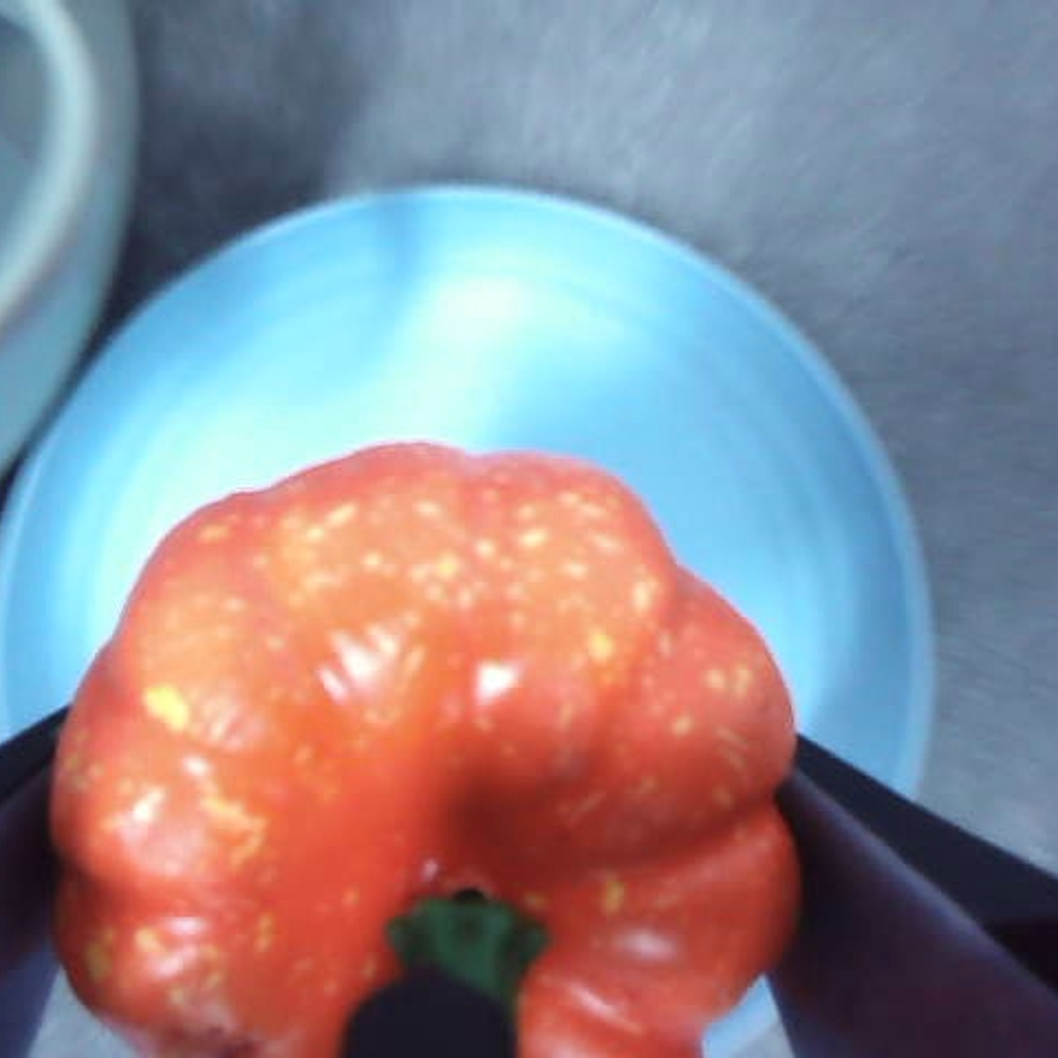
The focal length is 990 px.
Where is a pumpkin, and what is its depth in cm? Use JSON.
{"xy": [426, 750], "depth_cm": 8.7}
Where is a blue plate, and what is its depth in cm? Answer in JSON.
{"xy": [704, 375], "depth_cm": 23.5}
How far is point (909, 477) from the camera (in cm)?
24.3
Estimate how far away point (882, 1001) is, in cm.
9.7
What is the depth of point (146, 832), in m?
0.085
